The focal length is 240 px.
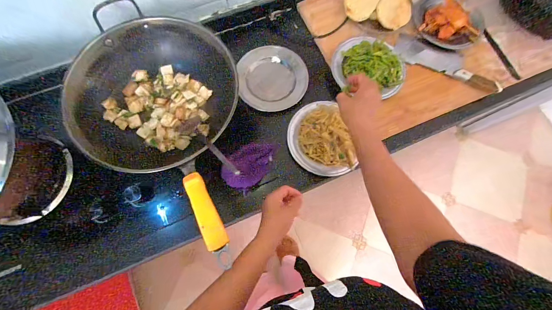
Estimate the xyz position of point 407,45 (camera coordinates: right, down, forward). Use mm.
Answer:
(423, -352, 762)

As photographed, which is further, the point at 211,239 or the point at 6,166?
the point at 6,166

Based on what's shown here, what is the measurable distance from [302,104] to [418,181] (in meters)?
1.484

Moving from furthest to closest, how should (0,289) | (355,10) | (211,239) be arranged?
(355,10), (0,289), (211,239)

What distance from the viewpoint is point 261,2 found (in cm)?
72.5

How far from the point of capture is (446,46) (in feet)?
2.582

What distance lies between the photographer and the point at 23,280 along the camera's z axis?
53.2 centimetres

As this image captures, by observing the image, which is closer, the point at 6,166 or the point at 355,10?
the point at 6,166

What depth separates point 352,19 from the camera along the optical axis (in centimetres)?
75.8

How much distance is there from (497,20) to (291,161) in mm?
984

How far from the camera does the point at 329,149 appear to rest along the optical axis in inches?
24.41

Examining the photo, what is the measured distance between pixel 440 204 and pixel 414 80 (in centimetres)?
121.0

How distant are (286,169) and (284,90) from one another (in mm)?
235

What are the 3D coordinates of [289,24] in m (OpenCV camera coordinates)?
(0.044, -0.417, 0.759)

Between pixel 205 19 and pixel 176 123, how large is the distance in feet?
1.147

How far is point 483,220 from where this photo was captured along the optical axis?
1539 millimetres

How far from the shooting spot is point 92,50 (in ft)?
1.686

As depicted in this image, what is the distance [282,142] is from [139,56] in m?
0.412

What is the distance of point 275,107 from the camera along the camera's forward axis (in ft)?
2.228

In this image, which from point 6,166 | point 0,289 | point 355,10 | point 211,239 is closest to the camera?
point 211,239

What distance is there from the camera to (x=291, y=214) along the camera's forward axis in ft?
1.543

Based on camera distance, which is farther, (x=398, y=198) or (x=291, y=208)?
(x=291, y=208)

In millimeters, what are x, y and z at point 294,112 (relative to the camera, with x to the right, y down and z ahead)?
(51, -122, 675)
